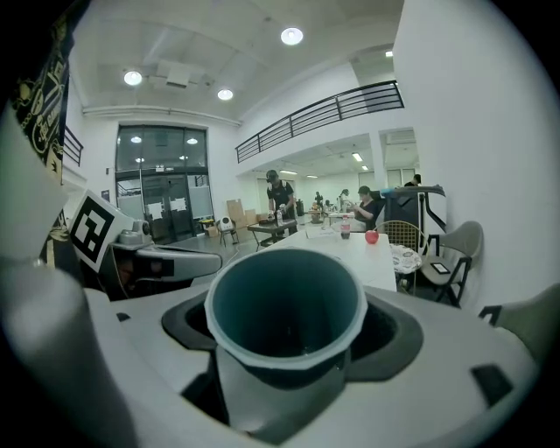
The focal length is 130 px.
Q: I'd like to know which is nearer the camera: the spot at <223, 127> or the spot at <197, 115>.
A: The spot at <197, 115> is closer to the camera.
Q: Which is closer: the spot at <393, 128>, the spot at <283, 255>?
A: That would be the spot at <283, 255>.
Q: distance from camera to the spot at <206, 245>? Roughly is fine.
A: I'd say 3.6 metres.
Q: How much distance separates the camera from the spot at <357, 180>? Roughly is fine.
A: Close to 5.3 metres.
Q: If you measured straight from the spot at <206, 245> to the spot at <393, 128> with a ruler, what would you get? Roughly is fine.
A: I get 5.5 metres.
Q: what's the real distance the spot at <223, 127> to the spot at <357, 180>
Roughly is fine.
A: About 6.5 metres, straight-line.
